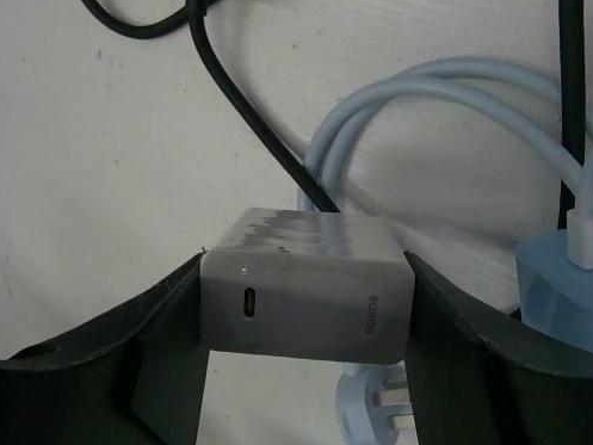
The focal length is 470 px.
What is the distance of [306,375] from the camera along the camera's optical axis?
10.25 inches

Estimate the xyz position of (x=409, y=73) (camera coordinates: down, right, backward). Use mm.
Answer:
(-59, 45, -181)

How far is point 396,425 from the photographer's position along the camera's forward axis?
8.48 inches

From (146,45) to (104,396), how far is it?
0.228m

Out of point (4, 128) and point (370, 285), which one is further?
point (4, 128)

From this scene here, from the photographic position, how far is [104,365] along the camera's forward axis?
0.066m

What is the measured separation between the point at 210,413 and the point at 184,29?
0.779 feet

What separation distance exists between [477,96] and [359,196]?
71mm

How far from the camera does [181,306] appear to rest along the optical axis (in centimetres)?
10.4

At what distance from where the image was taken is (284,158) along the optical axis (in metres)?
0.212

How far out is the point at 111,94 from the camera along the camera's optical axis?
0.278 m

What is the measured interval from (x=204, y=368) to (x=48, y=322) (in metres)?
0.325

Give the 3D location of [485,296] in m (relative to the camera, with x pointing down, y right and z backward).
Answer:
(0.031, 0.079, -0.194)

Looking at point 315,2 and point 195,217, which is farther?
point 195,217

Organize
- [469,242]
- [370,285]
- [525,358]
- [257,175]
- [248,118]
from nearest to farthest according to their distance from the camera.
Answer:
[525,358] < [370,285] < [469,242] < [248,118] < [257,175]

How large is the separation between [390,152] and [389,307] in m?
0.097

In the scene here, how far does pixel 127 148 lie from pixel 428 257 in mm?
188

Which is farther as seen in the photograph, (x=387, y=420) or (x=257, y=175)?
(x=257, y=175)

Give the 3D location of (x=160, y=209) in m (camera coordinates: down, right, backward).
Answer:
(-0.008, -0.081, -0.283)

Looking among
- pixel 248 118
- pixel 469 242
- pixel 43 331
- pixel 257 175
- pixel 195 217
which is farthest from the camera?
pixel 43 331

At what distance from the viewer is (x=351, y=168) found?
209 millimetres

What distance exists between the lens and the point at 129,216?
301mm

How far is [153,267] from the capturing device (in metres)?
0.303
